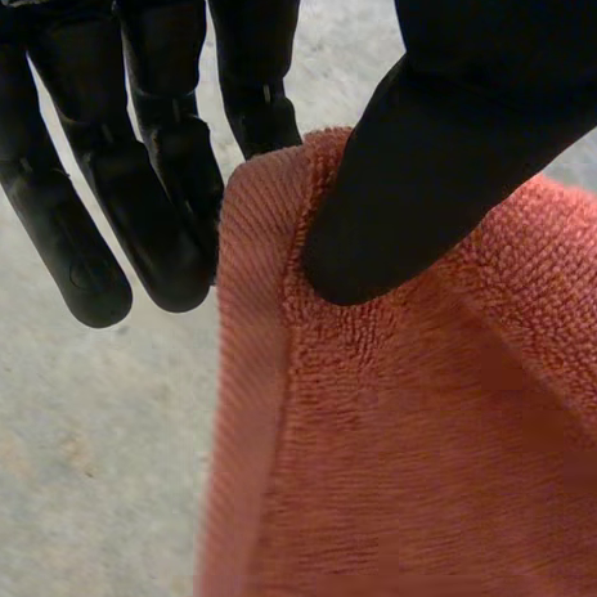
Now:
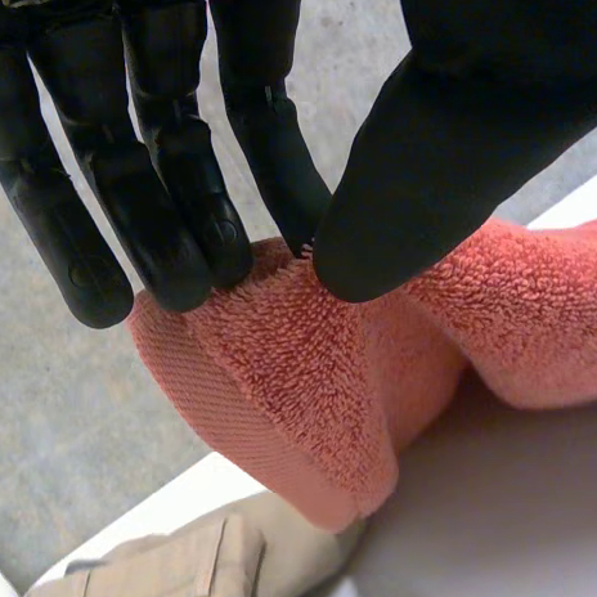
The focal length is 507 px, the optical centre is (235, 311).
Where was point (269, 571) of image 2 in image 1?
out of view
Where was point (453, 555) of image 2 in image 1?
out of view
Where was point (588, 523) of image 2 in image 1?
out of view
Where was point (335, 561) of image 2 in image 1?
out of view
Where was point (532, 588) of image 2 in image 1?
out of view
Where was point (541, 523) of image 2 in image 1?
out of view
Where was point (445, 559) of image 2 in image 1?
out of view
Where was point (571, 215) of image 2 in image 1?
out of view
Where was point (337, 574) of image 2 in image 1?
out of view
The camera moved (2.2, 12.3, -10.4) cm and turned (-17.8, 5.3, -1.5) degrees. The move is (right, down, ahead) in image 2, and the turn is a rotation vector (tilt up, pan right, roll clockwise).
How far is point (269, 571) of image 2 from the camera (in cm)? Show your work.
Same point in image 1: out of view, so can't triangulate
Depth by eye ≈ 30.2 cm
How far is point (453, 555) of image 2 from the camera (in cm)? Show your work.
Same point in image 1: out of view, so can't triangulate
Depth by eye ≈ 28.8 cm
